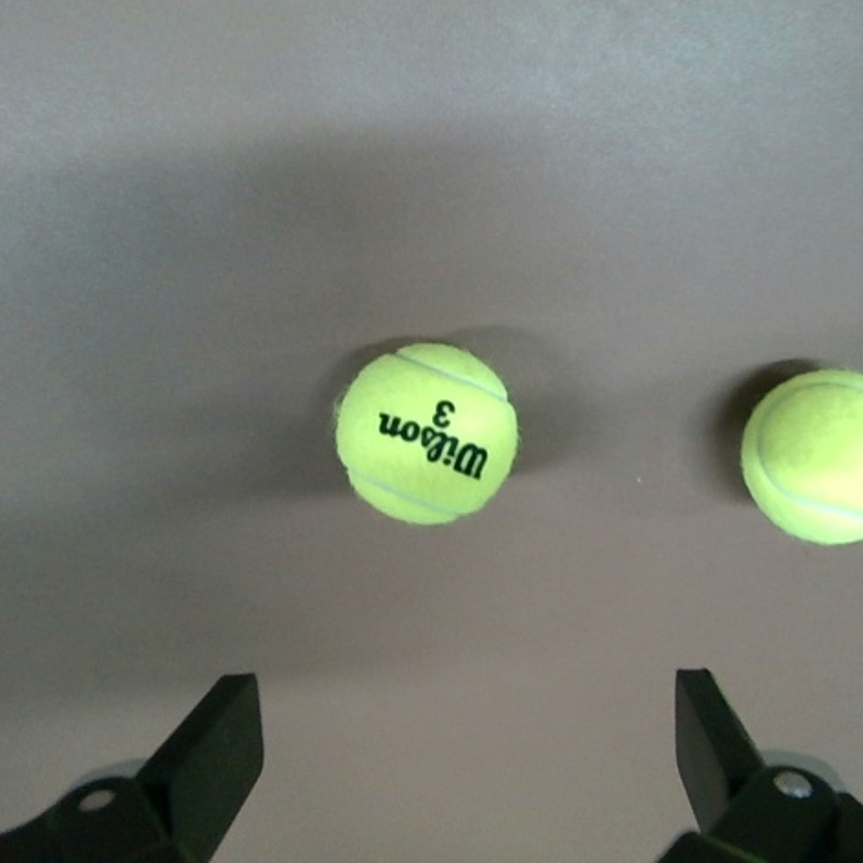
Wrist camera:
Q1. need to line up on the yellow-green tennis ball located at (832, 447), how much each way
Measure in millimetres.
A1. 126 to the right, 42 up

Q2. Forward distance along the tool axis, fingertips to the yellow-green tennis ball located at (832, 447) (millimetres)? Digits only.
A2. 94

